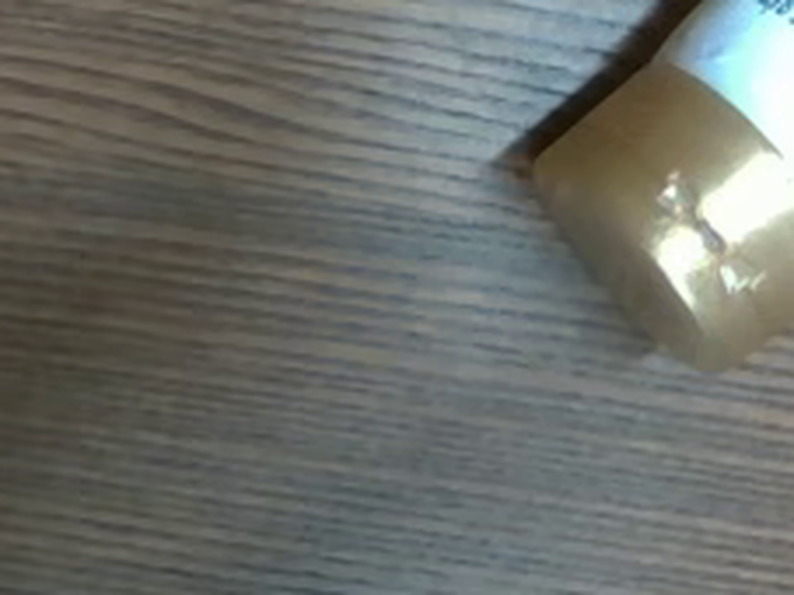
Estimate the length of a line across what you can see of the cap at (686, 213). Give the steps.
Physical span: about 4.5 cm
Edge pixels: (598, 106), (781, 327)
Apparent span = sqrt((781 - 598)^2 + (327 - 106)^2) = 287 px
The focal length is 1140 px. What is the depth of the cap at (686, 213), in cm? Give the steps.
Depth = focal length * physical span / apparent span = 1140 * 4.5 / 287 = 17.9 cm
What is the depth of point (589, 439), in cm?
22.4
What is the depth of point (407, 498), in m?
0.227
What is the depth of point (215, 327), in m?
0.222
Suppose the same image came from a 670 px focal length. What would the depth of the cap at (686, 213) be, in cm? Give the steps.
Depth = focal length * physical span / apparent span = 670 * 4.5 / 287 = 10.5 cm
